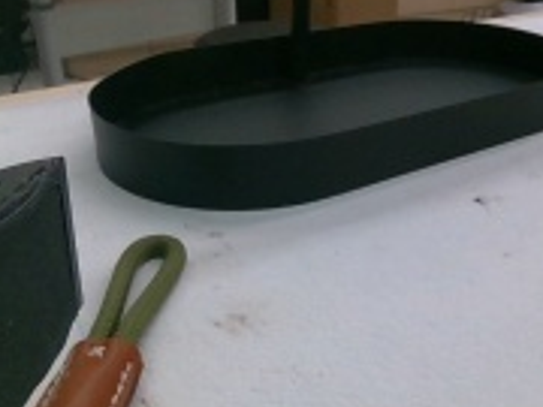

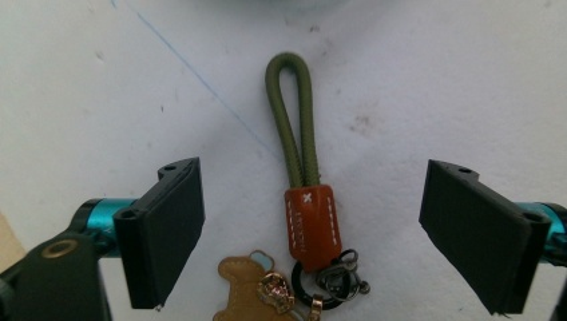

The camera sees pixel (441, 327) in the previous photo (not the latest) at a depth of 20.9cm.
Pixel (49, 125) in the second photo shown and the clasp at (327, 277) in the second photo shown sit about 17.0cm from each other.
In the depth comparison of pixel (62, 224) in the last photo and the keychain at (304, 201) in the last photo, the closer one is the keychain at (304, 201) in the last photo.
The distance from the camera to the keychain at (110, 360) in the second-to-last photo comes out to 18.2cm.
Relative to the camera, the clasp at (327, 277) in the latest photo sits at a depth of 13.0cm.
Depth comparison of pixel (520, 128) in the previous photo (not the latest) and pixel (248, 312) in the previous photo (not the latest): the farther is pixel (520, 128) in the previous photo (not the latest).
